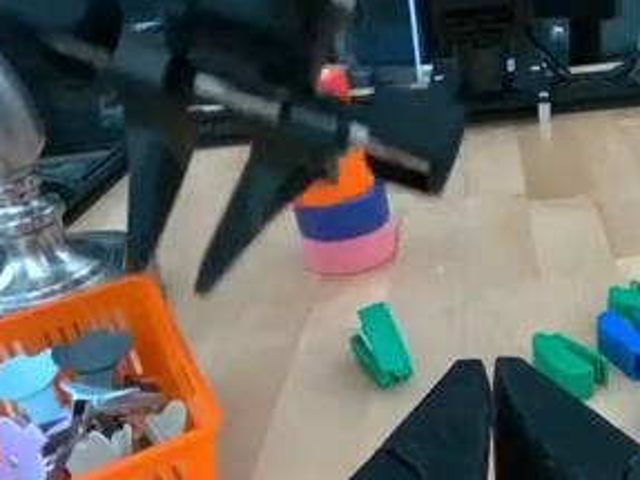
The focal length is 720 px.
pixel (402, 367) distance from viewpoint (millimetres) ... 346
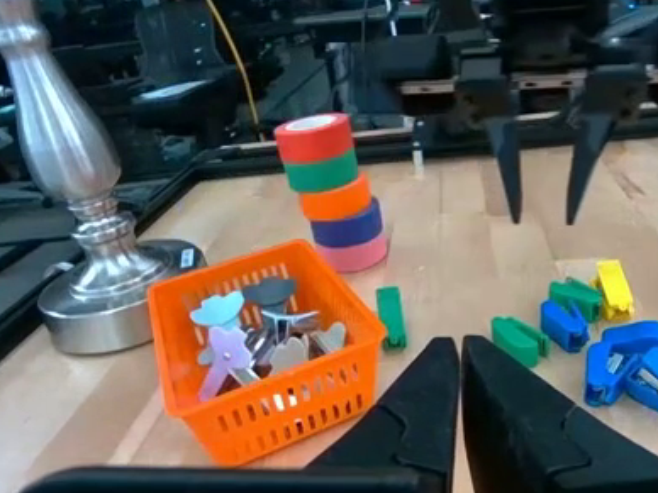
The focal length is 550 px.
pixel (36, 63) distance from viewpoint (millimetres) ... 390
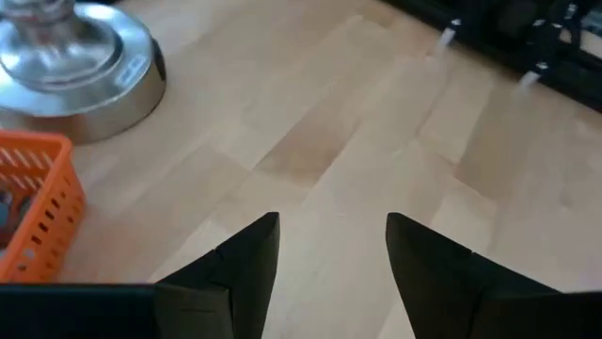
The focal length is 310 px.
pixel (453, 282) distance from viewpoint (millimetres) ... 66
